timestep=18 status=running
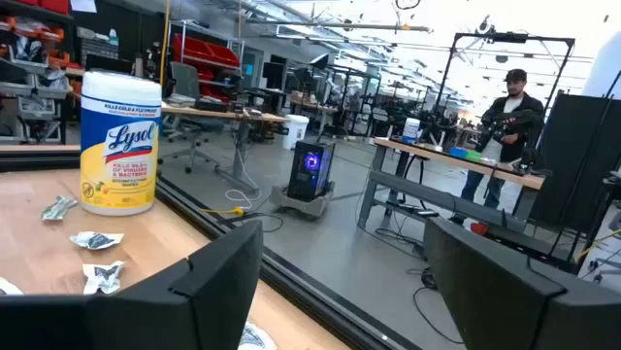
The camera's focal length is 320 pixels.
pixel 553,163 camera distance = 8 feet.
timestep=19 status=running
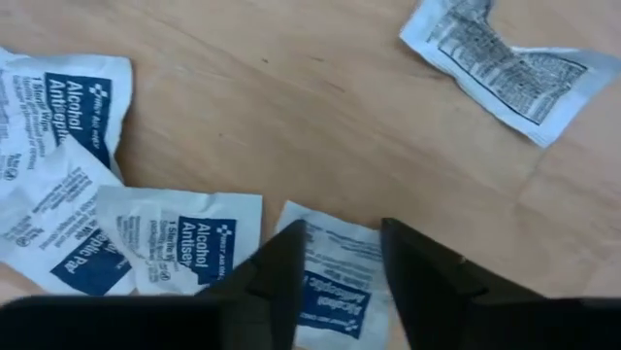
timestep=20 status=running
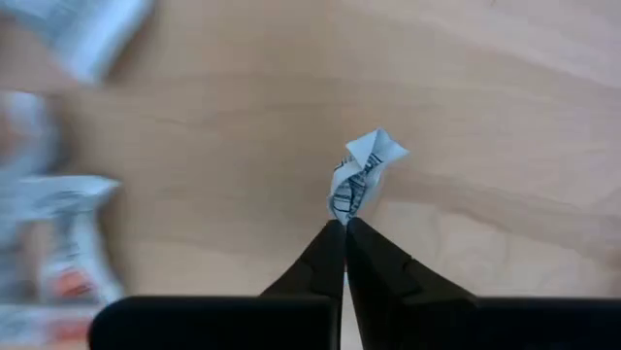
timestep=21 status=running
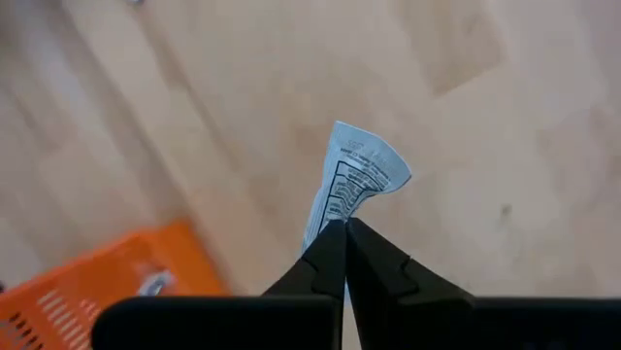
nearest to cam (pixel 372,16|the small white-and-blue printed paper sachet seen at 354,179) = The small white-and-blue printed paper sachet seen at 354,179.
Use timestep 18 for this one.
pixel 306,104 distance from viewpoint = 17 feet.
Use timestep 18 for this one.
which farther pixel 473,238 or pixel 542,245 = Pixel 542,245.
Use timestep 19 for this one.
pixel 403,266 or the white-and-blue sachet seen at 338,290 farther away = The white-and-blue sachet seen at 338,290.
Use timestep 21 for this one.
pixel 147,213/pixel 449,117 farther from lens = Pixel 147,213.
